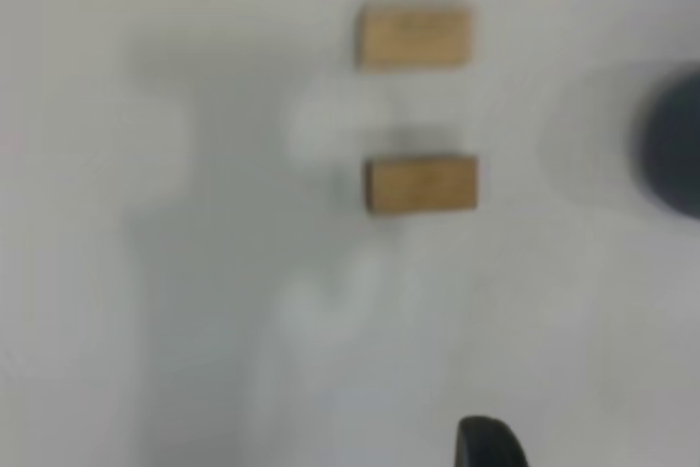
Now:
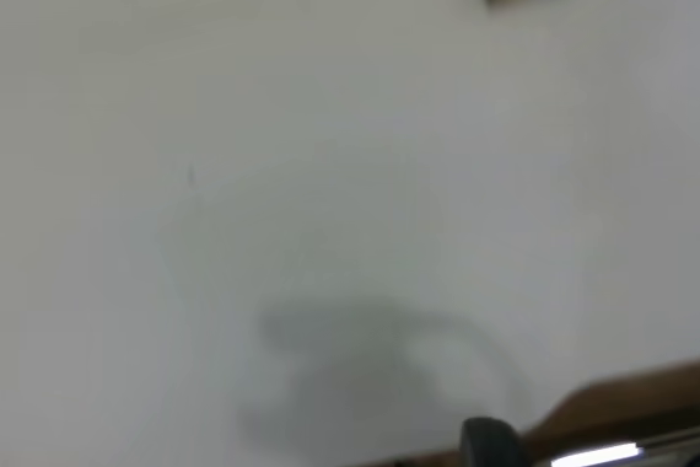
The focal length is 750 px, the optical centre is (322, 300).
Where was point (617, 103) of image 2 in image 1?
[462, 347]
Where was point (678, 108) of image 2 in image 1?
[519, 364]
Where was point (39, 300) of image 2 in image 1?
out of view
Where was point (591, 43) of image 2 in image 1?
[451, 280]
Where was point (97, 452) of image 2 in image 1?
out of view
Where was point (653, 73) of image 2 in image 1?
[504, 324]
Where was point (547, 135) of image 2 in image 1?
[388, 365]
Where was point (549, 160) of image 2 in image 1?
[385, 390]
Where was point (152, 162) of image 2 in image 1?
out of view
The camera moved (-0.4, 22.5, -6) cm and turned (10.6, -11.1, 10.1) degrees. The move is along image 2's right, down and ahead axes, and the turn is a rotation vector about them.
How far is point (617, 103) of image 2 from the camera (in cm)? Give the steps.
Same point in image 1: (462, 347)
Lens distortion: small
Corrected for the turn = (462, 347) rotated by (-10.6, 11.1, -10.1) degrees = (646, 455)
Disparity in y = 455 - 103 = 352 px
Pixels from centre = 455 - 300 = 155 px
Depth = (focal length × move down - pixels from centre × move ahead) / disparity = (750 × 22.5 - 155 × (-6)) / 352 = (16875 - (-930)) / 352 = 17805 / 352 = 50.6 cm
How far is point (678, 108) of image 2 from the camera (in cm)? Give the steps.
Same point in image 1: (519, 364)
Lens distortion: small
Corrected for the turn = (519, 364) rotated by (-10.6, 11.1, -10.1) degrees = (716, 464)
Disparity in y = 464 - 108 = 356 px
Pixels from centre = 464 - 300 = 164 px
Depth = (focal length × move down - pixels from centre × move ahead) / disparity = (750 × 22.5 - 164 × (-6)) / 356 = (16875 - (-984)) / 356 = 17859 / 356 = 50.2 cm
